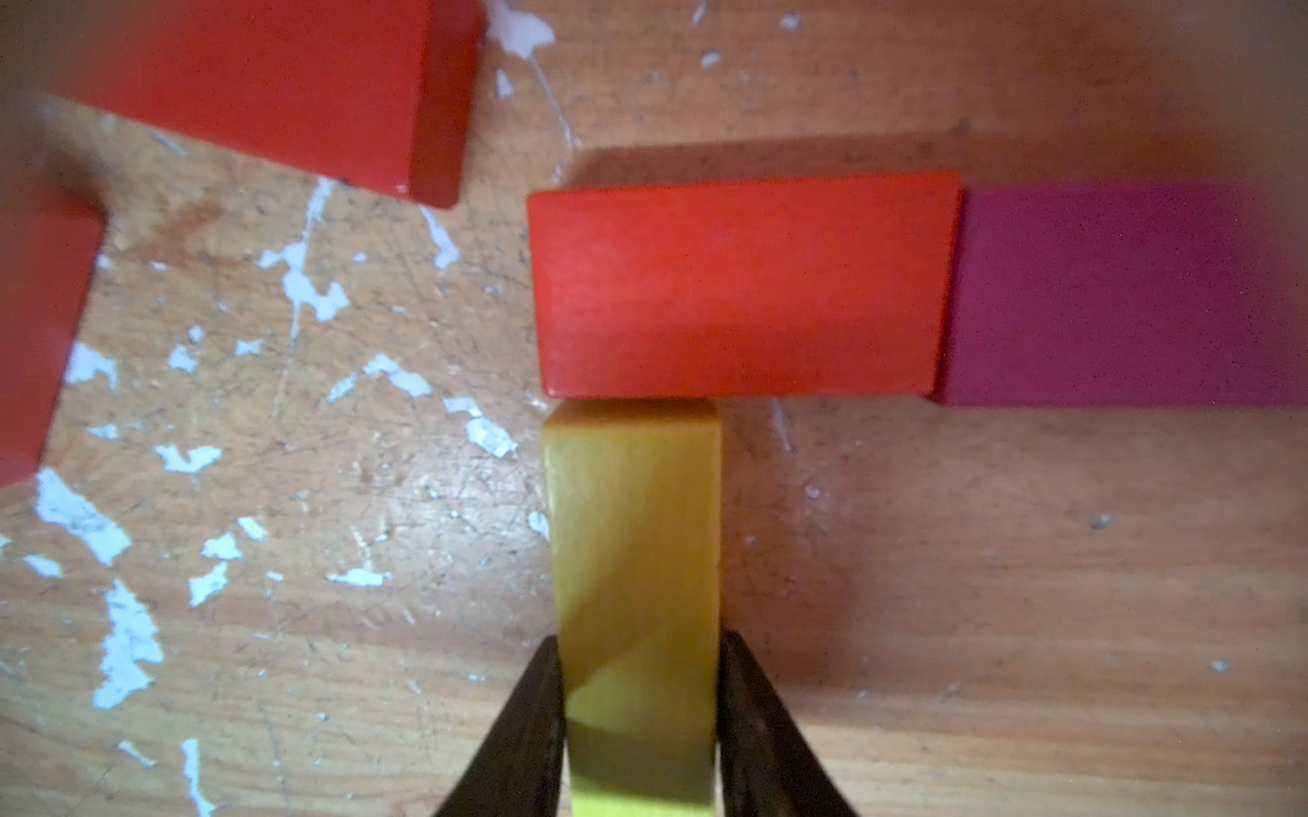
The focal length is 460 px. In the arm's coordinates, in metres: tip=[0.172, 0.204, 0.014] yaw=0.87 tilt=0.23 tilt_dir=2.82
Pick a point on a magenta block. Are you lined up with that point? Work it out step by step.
Magenta block: at (1104, 297)
Where the gripper would land: (644, 660)
Gap right in the image ≈ 0.063 m
Gap up in the image ≈ 0.070 m
Image right, in the arm's axes = (cos(yaw), sin(yaw)) = (cos(0.87), sin(0.87)) = (0.645, 0.764)
Image up, in the arm's axes = (-sin(yaw), cos(yaw)) = (-0.764, 0.645)
Move = gap right · image right + gap up · image up = 0.063 · (0.645, 0.764) + 0.070 · (-0.764, 0.645) = (-0.013, 0.093) m
Goal = tip + move = (0.172, 0.204) + (-0.013, 0.093) = (0.159, 0.297) m
Length of the move = √((-0.013)² + 0.093²) = 0.094 m
Lined up (within 0.02 m)? 0.094 ≥ 0.02, so no
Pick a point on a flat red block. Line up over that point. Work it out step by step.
Flat red block: at (738, 282)
Where the gripper would land: (644, 660)
Gap right in the image ≈ 0.015 m
Gap up in the image ≈ 0.071 m
Image right, in the arm's axes = (cos(yaw), sin(yaw)) = (cos(0.87), sin(0.87)) = (0.645, 0.764)
Image up, in the arm's axes = (-sin(yaw), cos(yaw)) = (-0.764, 0.645)
Move = gap right · image right + gap up · image up = 0.015 · (0.645, 0.764) + 0.071 · (-0.764, 0.645) = (-0.045, 0.057) m
Goal = tip + move = (0.172, 0.204) + (-0.045, 0.057) = (0.127, 0.261) m
Length of the move = √((-0.045)² + 0.057²) = 0.073 m
Lined up before the move (within 0.02 m)? 0.073 ≥ 0.02, so no
